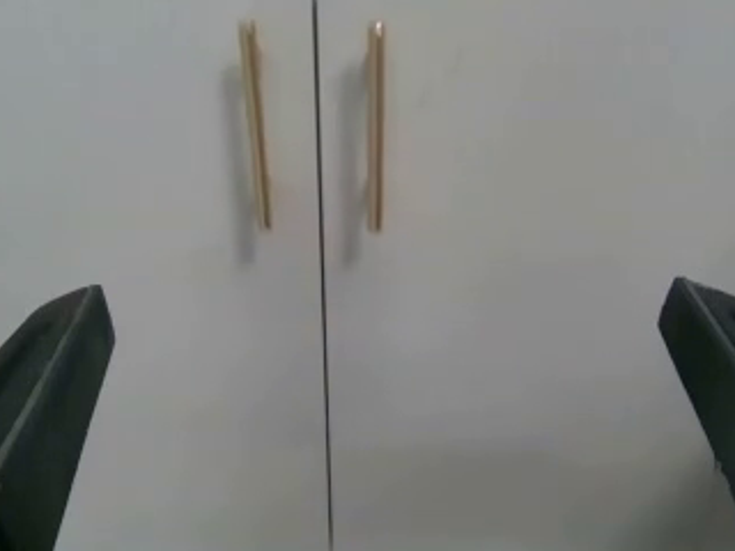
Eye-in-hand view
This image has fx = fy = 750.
- true distance the spot at (364,203) to the spot at (568,115): 156 mm.
- range offset the spot at (377,430) behind the spot at (315,99): 198 mm.
- Euclidean distance the spot at (315,99) to the spot at (536,88): 148 mm.
- depth reading for the spot at (164,409): 678 mm.
- measured distance the spot at (148,214) to the spot at (377,430): 303 mm.
